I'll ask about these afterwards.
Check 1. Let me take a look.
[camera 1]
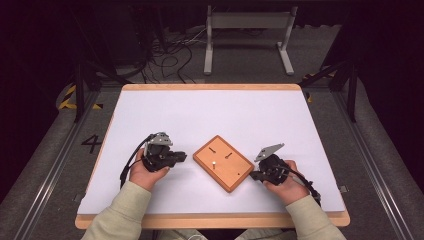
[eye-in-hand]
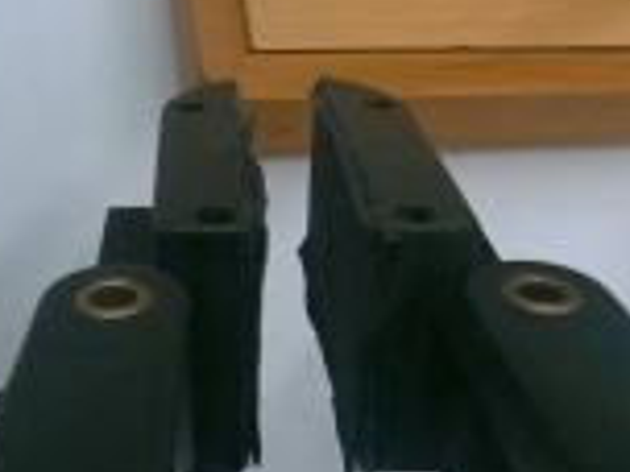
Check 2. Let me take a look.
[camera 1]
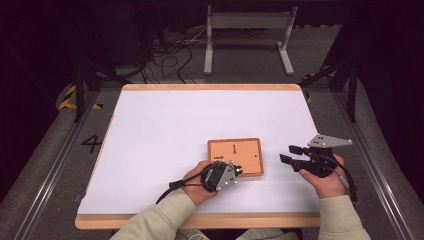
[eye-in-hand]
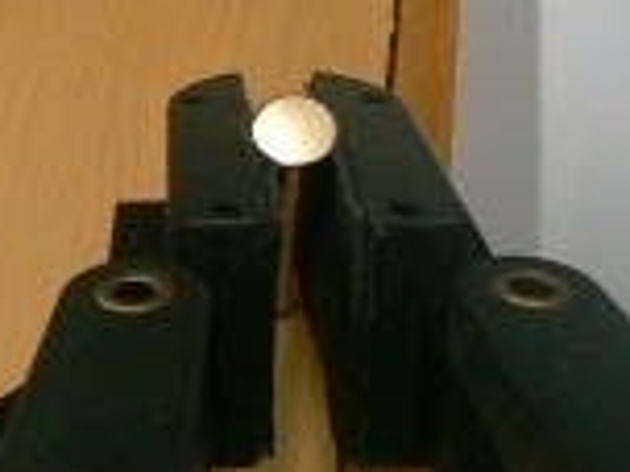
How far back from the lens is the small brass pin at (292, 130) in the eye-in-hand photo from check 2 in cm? 9.4
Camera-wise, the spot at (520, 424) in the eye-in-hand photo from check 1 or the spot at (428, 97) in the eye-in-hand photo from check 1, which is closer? spot at (520, 424) in the eye-in-hand photo from check 1
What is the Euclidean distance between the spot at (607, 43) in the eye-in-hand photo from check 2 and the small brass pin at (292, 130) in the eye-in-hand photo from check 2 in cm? 7.4
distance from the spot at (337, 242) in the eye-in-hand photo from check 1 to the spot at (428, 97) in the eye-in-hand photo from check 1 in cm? 6.9
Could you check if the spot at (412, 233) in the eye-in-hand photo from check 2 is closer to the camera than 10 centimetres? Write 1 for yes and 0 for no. 1
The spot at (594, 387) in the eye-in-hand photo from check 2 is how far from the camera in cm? 6.5
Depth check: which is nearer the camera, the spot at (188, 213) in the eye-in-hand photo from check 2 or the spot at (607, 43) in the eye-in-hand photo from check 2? spot at (188, 213) in the eye-in-hand photo from check 2
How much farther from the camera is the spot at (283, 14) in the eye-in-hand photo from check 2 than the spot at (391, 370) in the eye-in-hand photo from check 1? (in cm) 5.0
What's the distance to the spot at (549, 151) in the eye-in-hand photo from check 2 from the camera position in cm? 14.1
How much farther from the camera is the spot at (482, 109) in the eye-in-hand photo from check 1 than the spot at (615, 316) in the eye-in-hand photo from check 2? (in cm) 8.9
